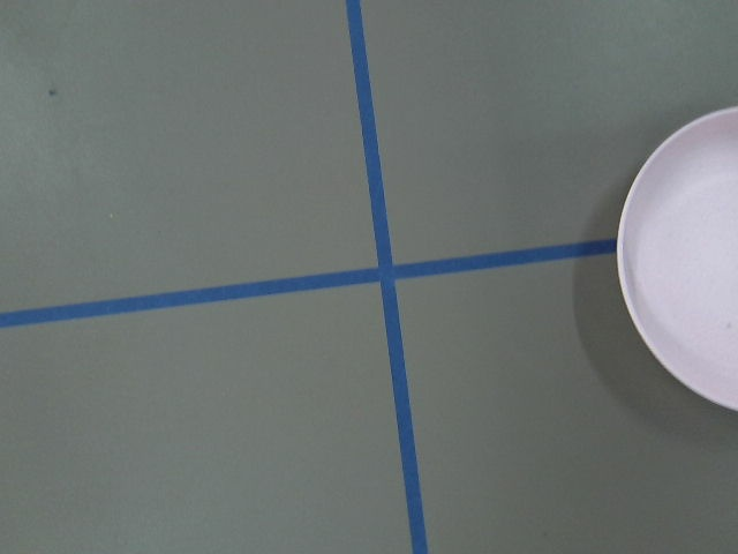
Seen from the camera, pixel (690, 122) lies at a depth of 38 centimeters.
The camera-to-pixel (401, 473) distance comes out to 36 centimeters.
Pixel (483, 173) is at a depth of 37 centimeters.
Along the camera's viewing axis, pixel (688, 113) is 38 centimeters out.
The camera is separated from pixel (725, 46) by 38 centimeters.
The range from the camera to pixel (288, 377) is 36 centimeters.
